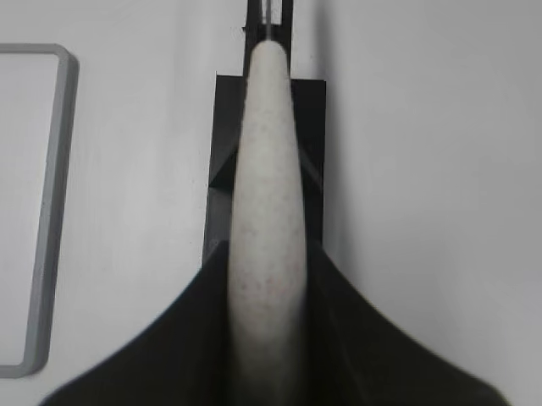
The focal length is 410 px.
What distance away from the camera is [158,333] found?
74 millimetres

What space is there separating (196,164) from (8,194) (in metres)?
0.122

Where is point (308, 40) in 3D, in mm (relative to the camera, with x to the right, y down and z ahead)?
(26, -108, 306)

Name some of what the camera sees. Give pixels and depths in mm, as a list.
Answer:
- stand (308, 126): 290 mm
- handle (268, 169): 106 mm

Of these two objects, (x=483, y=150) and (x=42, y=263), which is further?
(x=483, y=150)

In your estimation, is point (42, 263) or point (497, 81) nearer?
point (42, 263)

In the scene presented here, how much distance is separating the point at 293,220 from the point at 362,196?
0.192 meters

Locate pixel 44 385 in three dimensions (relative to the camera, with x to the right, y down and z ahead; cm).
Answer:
(-14.3, 12.4, 26.2)

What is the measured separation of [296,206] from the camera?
10.6cm

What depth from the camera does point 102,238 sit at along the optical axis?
278mm

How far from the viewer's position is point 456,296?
0.903ft

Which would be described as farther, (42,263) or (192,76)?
(192,76)

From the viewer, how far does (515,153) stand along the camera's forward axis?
29.3 centimetres

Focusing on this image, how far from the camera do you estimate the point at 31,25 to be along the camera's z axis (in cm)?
30.3

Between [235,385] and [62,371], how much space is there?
0.227 m

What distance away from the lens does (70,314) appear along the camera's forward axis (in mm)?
269

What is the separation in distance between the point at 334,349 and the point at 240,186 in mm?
49

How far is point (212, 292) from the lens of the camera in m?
0.089
